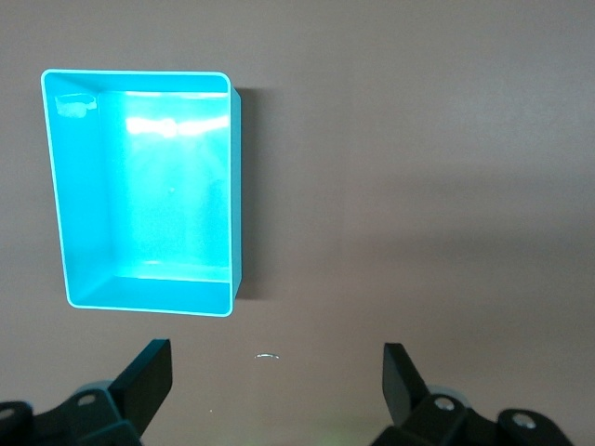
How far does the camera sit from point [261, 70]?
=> 52.2 cm.
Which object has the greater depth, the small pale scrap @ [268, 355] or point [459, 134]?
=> The small pale scrap @ [268, 355].
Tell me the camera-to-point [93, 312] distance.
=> 62.3 cm.
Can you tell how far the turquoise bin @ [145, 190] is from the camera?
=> 57.2 cm.
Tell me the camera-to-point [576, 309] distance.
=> 57.6 cm.
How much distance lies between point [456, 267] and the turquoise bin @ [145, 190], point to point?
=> 51.0 cm.
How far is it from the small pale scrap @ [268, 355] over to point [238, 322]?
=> 7.8 cm.
